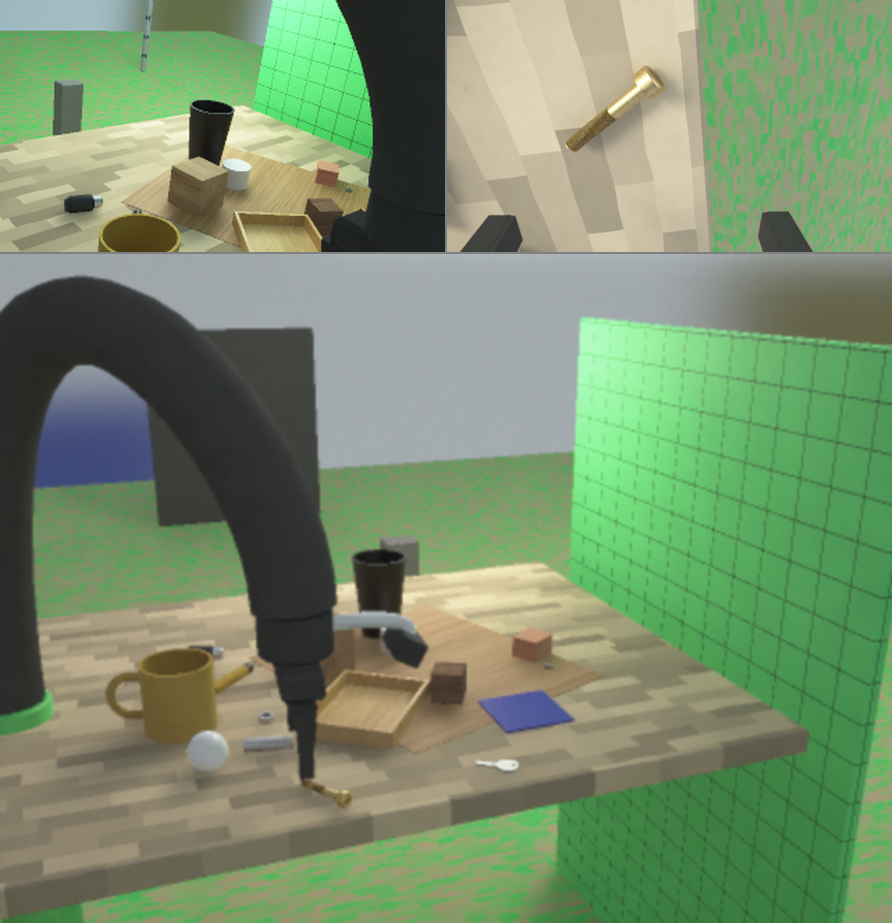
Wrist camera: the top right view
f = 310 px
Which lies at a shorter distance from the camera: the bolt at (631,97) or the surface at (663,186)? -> The bolt at (631,97) is closer.
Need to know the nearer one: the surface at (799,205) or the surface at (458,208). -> The surface at (458,208).
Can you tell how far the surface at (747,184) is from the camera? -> About 101.7 centimeters from the camera.
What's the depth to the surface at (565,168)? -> 17.7 centimeters.
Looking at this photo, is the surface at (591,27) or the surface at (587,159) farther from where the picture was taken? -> Farther: the surface at (587,159)
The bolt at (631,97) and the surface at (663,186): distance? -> The distance is about 6.6 centimeters.
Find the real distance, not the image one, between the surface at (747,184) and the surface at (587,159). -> 90.9 centimeters or so.
